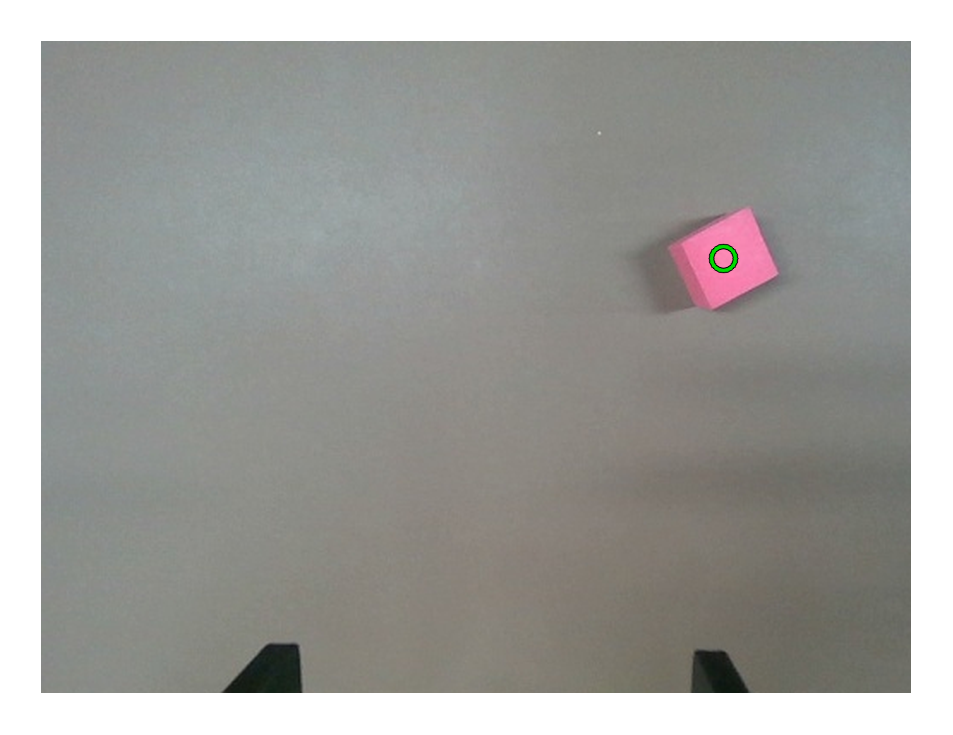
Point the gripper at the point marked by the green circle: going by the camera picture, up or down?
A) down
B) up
B) up
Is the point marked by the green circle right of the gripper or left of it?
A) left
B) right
B) right
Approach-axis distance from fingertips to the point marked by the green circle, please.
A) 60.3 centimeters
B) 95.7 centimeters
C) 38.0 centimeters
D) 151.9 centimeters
C) 38.0 centimeters
